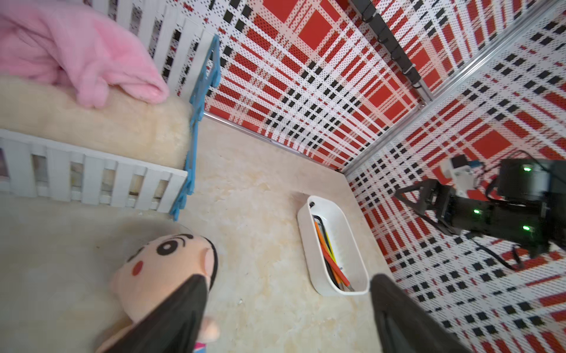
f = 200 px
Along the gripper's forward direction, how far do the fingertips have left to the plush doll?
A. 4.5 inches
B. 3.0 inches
B. 3.0 inches
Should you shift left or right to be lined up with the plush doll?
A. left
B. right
A. left
